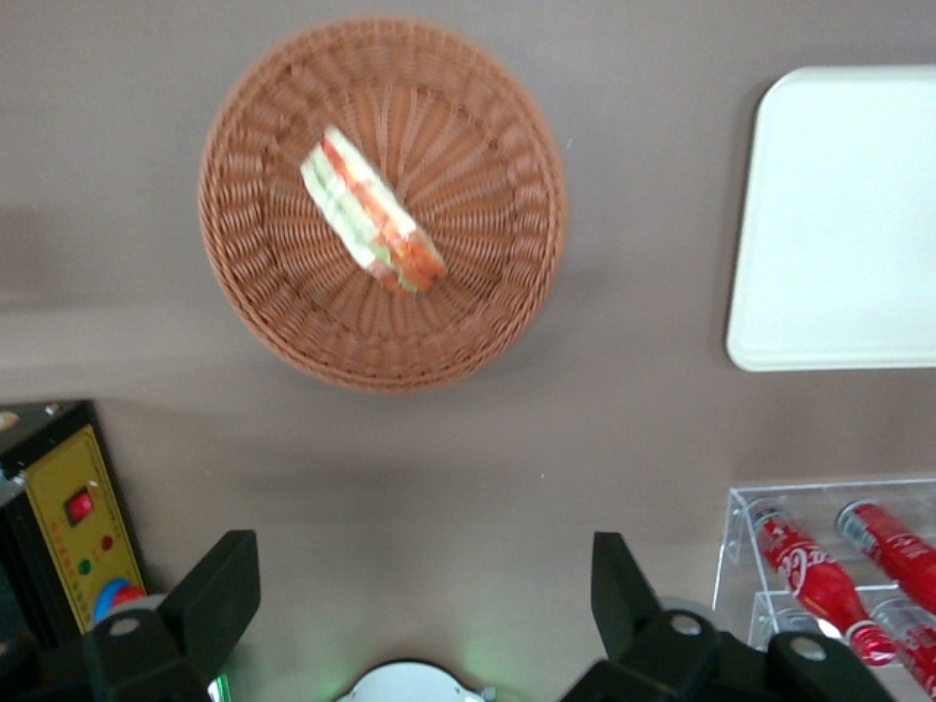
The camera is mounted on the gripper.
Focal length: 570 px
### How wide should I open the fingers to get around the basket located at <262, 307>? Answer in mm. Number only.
290

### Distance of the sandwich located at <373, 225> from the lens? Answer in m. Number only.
0.404

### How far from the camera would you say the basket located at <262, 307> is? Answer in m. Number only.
0.483

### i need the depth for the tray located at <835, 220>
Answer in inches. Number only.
20.1

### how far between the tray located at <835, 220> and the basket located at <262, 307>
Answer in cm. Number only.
51.5

